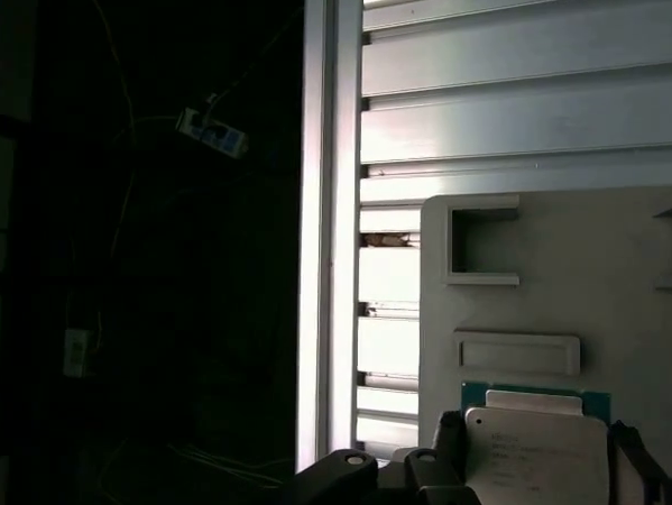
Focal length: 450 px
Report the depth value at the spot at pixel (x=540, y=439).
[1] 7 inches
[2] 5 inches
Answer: [2]
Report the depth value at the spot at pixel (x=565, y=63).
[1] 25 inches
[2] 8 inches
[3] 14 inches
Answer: [2]
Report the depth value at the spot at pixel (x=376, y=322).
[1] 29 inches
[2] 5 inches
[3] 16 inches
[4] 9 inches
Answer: [4]
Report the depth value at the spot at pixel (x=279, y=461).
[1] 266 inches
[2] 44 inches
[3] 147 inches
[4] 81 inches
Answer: [2]
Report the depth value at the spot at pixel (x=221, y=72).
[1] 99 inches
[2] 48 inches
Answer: [2]
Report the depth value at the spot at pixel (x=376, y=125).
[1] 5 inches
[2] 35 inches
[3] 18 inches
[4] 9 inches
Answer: [4]
